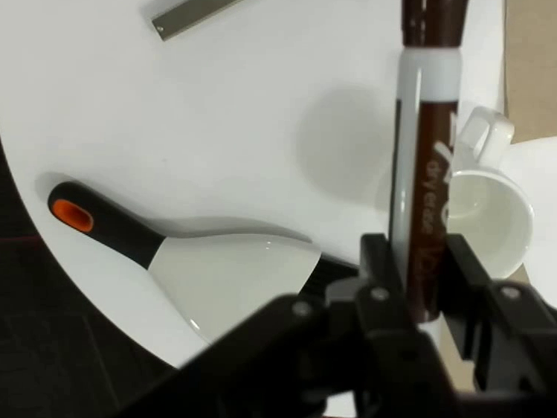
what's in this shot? A black gripper holds a brown and white dry erase marker above a round white table with a white mug, a black-handled tool with a pale, wide blade, and a thin metallic strip on it.
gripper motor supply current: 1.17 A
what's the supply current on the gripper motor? The gripper motor supply current is 1.17 A.
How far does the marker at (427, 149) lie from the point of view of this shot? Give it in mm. 139 mm
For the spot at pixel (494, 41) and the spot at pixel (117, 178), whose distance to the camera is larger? the spot at pixel (117, 178)
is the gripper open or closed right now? The gripper is closed around a marker.
